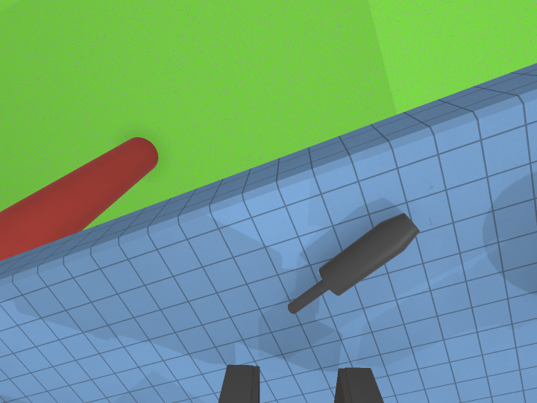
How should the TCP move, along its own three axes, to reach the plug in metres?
0.017 meters right, 0.054 meters up and 0.002 meters forward

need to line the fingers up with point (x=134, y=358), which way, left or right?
left

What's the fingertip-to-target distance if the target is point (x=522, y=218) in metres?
0.094 meters

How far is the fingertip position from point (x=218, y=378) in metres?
0.037 meters

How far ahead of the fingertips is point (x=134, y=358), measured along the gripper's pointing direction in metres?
0.015 meters

